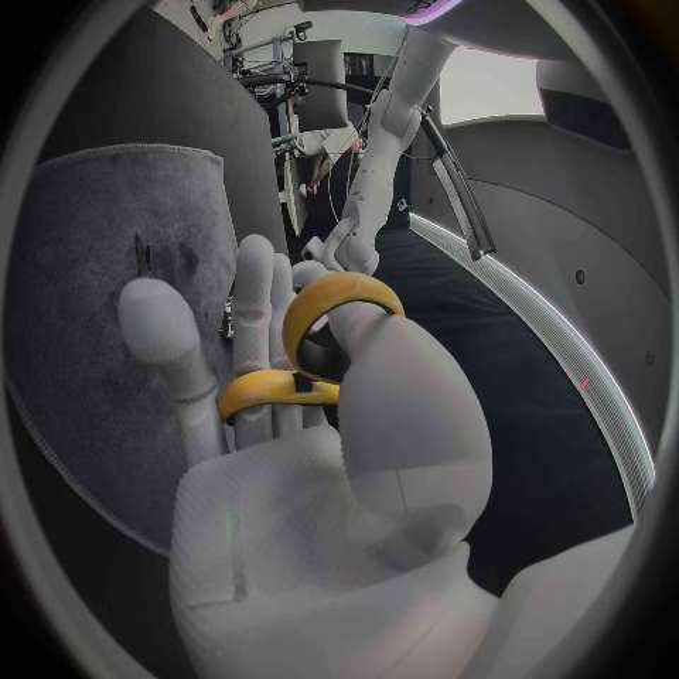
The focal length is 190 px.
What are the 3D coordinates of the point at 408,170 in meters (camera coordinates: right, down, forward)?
(1.136, -2.090, 2.384)

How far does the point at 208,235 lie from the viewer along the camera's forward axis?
20.8 centimetres

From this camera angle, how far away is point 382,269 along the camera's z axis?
5.961 feet

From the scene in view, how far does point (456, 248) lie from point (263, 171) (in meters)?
2.303

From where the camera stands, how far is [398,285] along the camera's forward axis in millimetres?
1604

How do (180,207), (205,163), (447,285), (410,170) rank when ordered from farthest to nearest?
(410,170) > (447,285) > (205,163) > (180,207)

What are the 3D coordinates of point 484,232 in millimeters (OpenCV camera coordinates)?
(562, -320, 542)

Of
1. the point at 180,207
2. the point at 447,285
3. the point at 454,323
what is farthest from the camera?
the point at 447,285

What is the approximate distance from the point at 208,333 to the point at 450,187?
0.883 m

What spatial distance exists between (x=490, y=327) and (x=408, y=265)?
1005mm

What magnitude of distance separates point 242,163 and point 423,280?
1.711 metres

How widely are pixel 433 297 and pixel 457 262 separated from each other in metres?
0.949

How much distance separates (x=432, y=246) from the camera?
2.286 m

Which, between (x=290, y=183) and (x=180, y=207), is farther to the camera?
(x=290, y=183)

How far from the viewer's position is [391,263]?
1919mm

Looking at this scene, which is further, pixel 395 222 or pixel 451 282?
pixel 395 222

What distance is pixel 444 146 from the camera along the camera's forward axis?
52.1 centimetres

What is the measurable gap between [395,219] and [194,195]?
10.338ft

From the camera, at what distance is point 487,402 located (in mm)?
788

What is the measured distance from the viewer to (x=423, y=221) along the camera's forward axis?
95.98 inches

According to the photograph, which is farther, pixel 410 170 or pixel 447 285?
pixel 410 170

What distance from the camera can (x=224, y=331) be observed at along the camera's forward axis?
9.44 inches

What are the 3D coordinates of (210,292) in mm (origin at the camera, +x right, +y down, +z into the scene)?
(-161, -49, 213)
